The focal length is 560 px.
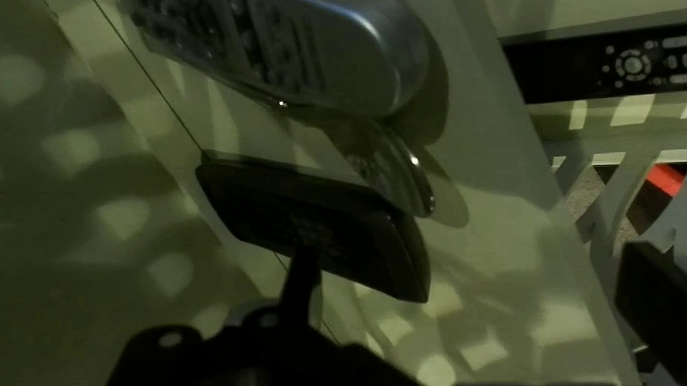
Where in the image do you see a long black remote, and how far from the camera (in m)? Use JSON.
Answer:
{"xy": [659, 58], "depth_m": 0.414}

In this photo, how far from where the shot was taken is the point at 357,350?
0.098 metres

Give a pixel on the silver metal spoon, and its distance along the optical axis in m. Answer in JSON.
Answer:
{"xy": [395, 170], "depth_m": 0.195}

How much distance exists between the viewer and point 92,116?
31.4 cm

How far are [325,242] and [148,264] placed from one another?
0.420 feet

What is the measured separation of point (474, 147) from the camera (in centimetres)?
18.4

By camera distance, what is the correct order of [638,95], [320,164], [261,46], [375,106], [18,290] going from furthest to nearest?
[638,95], [18,290], [320,164], [261,46], [375,106]

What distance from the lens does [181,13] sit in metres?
0.211

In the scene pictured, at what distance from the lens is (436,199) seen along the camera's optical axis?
214 millimetres

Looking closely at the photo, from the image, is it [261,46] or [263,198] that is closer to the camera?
[261,46]

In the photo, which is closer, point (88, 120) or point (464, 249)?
point (464, 249)

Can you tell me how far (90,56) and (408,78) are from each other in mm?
223

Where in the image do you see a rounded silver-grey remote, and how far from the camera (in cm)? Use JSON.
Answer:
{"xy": [269, 17], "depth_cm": 17.1}

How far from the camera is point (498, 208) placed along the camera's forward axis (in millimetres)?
194

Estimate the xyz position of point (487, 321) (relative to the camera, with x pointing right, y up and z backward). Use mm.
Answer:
(64, -57, -246)

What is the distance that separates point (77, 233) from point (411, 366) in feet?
0.677

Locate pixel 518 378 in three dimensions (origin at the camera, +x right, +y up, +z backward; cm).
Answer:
(8.3, -8.7, -25.9)

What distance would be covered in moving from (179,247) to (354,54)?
0.731ft

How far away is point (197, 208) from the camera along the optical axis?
34.6cm

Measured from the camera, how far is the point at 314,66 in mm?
170
